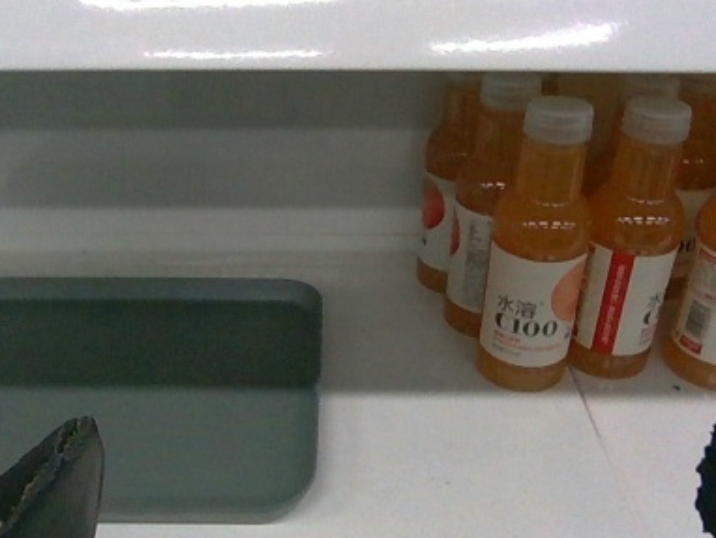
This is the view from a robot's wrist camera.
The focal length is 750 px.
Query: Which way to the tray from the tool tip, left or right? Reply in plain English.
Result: From what I can see, left.
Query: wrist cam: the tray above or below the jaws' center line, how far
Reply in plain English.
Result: Move 26 cm down.
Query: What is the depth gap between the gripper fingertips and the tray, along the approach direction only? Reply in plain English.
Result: About 27 cm, forward only.
